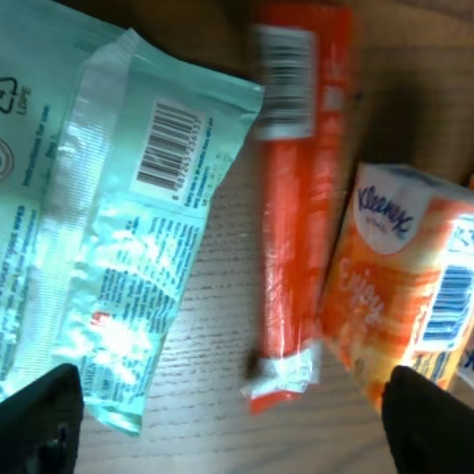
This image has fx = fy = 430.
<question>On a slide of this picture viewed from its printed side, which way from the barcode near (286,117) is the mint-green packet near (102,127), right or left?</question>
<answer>Left.</answer>
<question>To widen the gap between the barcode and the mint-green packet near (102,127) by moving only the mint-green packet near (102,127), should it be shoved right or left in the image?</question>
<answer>Left.</answer>
